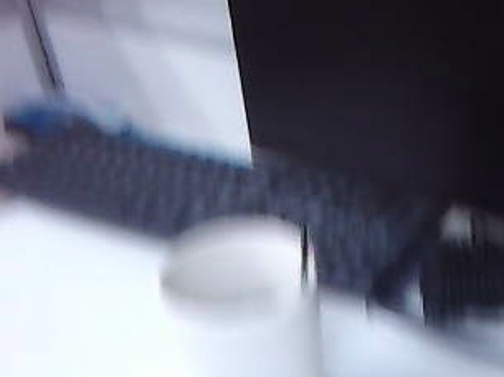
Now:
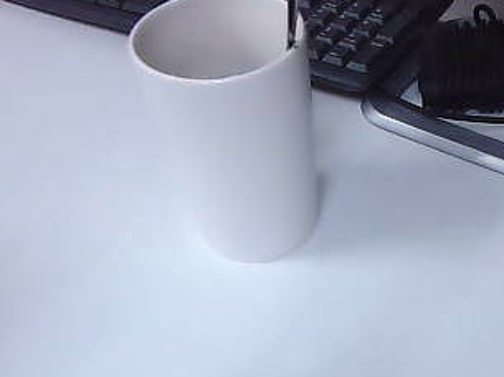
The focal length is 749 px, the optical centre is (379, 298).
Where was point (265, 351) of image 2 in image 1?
out of view
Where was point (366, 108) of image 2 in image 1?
[369, 310]
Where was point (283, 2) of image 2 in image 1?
[297, 236]
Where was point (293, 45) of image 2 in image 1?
[305, 278]
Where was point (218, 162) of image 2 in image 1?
out of view
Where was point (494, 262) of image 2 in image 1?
out of view
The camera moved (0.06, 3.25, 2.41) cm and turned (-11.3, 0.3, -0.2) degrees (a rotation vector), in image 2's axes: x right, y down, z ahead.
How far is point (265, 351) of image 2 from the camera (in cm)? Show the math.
Match in image 1: out of view, so can't triangulate
Depth by eye ≈ 38.7 cm
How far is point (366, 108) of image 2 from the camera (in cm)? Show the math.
Match in image 1: (369, 310)
Lens distortion: small
With the camera's turn undone = (369, 310) rotated by (11.3, -0.3, 0.2) degrees = (365, 161)
Disparity in y = 161 - 108 = 53 px
Pixels from centre = 161 - 298 = -137 px
Depth = (focal length · move down - pixels from centre · move ahead) / disparity = (749 · 3.25 - (-137) · 2.41) / 53 = (2434.25 - (-330.17)) / 53 = 2764.42 / 53 = 52.2 cm
